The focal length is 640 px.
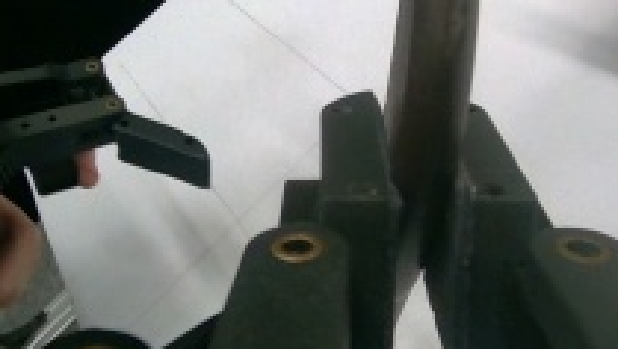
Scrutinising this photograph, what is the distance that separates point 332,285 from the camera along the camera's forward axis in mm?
68

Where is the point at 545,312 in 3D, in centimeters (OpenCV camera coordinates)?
(2.5, 1.4, 6.7)

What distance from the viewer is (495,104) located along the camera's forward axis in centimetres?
30.7

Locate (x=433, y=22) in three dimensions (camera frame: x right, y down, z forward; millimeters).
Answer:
(15, -19, 77)

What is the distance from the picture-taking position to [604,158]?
0.263 metres

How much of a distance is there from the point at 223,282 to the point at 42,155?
0.125 m

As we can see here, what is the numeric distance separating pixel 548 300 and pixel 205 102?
38.4 centimetres

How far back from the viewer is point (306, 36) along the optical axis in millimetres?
414

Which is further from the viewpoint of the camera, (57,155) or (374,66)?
(374,66)

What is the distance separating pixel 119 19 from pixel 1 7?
19.9 cm

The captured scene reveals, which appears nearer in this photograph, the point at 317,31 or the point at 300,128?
the point at 300,128

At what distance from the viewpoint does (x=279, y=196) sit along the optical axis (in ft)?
1.155

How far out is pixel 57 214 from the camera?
0.451 metres

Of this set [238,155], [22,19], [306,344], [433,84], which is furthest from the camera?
[22,19]

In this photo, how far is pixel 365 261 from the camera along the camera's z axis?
0.080m

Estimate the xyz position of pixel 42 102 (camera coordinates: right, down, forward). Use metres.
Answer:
(-0.108, -0.030, 0.263)

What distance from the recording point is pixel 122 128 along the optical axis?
0.835ft

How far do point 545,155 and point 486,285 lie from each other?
21.5 cm

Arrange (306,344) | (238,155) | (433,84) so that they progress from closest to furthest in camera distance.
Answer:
1. (306,344)
2. (433,84)
3. (238,155)

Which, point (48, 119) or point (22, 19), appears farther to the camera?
point (22, 19)

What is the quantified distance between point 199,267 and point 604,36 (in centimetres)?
23.8

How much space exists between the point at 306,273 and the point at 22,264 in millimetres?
258

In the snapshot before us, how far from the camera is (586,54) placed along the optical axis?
293 millimetres
